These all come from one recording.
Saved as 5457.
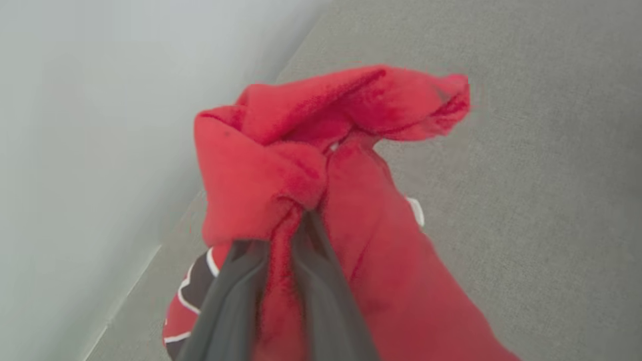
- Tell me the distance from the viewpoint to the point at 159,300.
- 35.1 cm.
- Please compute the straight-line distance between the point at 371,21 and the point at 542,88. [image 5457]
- 24.2 cm.
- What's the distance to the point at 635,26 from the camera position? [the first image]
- 42.2 cm.
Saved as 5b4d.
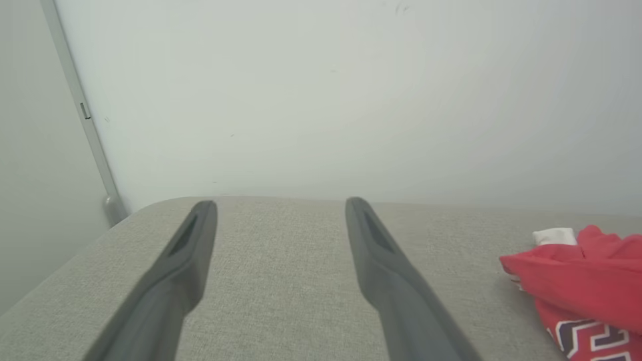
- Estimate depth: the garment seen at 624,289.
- 21.3 cm.
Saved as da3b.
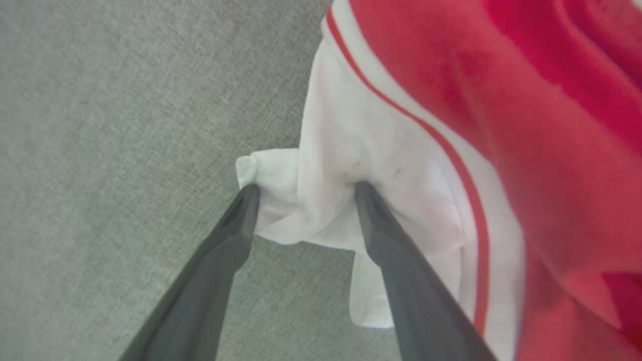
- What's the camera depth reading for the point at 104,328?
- 9.9 cm.
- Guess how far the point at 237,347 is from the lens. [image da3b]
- 10.1 cm.
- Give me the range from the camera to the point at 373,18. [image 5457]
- 48.9 cm.
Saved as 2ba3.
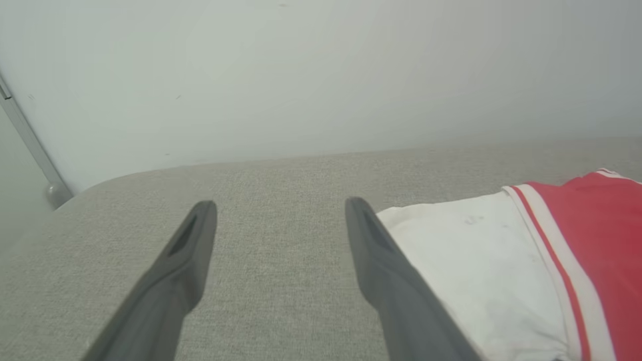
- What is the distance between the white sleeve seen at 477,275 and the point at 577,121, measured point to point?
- 48.7 cm.
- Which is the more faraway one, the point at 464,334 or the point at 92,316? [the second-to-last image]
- The point at 92,316.
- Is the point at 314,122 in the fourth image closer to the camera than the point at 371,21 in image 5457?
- No.
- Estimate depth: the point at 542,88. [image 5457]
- 39.4 cm.
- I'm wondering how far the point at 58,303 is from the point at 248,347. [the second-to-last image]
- 8.2 cm.
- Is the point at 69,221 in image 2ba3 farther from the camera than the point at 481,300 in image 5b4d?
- Yes.
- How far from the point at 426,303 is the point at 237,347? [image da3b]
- 8.5 cm.
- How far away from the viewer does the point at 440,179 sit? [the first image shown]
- 35.7 cm.
